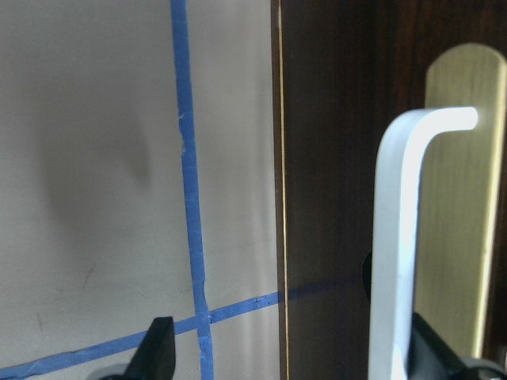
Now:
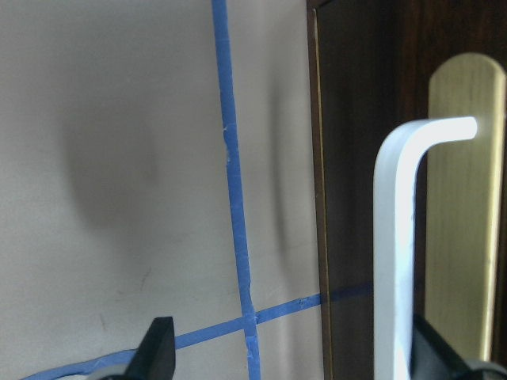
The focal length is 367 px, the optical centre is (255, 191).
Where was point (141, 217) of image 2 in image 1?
[85, 208]
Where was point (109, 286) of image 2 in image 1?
[48, 283]
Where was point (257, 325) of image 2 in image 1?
[211, 325]
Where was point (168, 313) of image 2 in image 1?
[115, 312]
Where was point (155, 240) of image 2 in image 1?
[101, 234]
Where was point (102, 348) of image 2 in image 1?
[39, 350]
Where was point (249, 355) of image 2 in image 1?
[202, 356]
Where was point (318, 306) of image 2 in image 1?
[275, 305]
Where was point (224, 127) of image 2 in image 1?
[180, 116]
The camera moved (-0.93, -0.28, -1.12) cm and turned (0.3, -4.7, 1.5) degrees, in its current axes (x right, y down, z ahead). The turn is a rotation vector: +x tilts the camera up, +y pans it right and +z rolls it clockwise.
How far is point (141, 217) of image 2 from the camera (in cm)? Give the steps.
Match in image 1: (85, 208)
Lens distortion: small
Without the rotation = (85, 208) rotated by (-0.3, 4.7, -1.5) degrees = (121, 213)
Disparity in x = 121 - 141 = -20 px
Pixels from centre = 121 - 255 = -134 px
Depth = (focal length * move right - pixels from centre * move ahead) / disparity = (367 * (-0.93) - (-134) * (-1.12)) / (-20) = (-341.31 - 150.08) / (-20) = -491.39 / (-20) = 24.6 cm
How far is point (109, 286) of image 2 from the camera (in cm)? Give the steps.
Match in image 1: (48, 283)
Lens distortion: small
Without the rotation = (48, 283) rotated by (-0.3, 4.7, -1.5) degrees = (88, 286)
Disparity in x = 88 - 109 = -21 px
Pixels from centre = 88 - 255 = -167 px
Depth = (focal length * move right - pixels from centre * move ahead) / disparity = (367 * (-0.93) - (-167) * (-1.12)) / (-21) = (-341.31 - 187.04) / (-21) = -528.35 / (-21) = 25.2 cm
